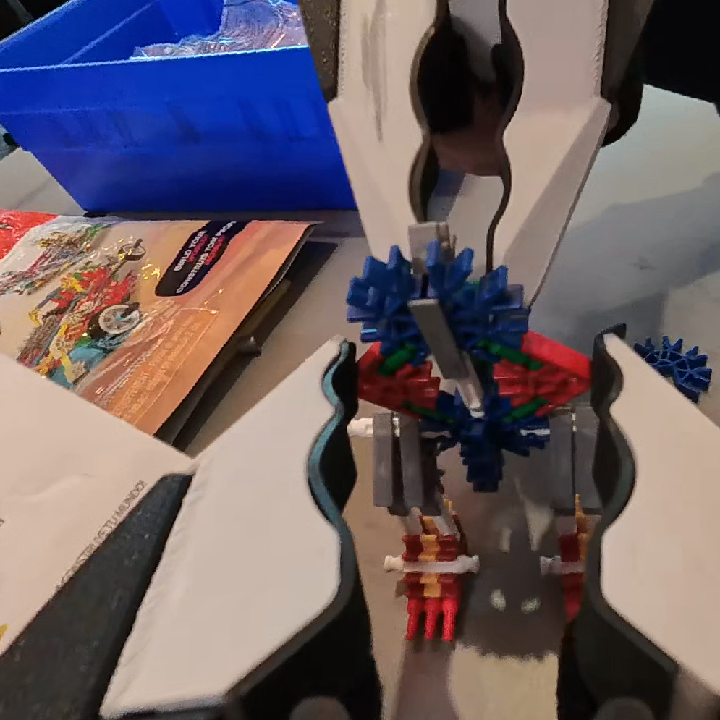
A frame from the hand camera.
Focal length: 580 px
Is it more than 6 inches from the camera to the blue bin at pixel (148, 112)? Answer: Yes.
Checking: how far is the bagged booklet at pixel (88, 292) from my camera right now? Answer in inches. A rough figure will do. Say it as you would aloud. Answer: Sixteen inches.
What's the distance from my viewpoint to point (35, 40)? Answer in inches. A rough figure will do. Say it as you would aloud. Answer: Nineteen inches.
